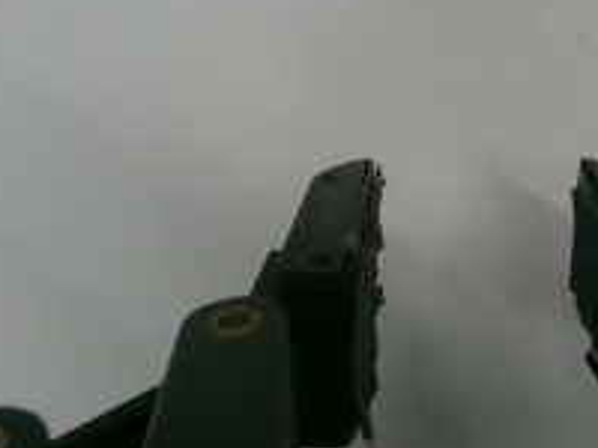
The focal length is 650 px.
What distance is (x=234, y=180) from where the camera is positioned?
14.1 centimetres

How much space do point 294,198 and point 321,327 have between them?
6.4 centimetres

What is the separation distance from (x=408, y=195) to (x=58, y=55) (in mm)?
86

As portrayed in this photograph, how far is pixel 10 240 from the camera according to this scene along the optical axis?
0.505 ft

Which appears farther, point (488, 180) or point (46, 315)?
point (46, 315)

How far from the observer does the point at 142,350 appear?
0.142m

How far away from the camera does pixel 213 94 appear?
144 millimetres

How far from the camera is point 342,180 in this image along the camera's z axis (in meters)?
0.093

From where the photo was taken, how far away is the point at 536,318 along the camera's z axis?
12.1cm

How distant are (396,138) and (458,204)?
19 mm

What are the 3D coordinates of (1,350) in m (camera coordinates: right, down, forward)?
(-0.061, 0.026, 0.152)

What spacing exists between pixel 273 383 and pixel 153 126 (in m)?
0.096

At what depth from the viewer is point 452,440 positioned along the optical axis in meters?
0.124

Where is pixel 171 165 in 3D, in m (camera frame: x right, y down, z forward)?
(-0.026, -0.013, 0.145)

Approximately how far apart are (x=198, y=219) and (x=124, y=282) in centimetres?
2.0

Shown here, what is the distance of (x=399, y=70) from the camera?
0.132 m

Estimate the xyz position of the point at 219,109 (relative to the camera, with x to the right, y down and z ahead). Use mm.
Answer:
(-16, -25, 143)

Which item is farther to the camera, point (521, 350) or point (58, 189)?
point (58, 189)

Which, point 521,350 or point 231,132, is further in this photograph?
point 231,132

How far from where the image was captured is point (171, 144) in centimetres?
14.5
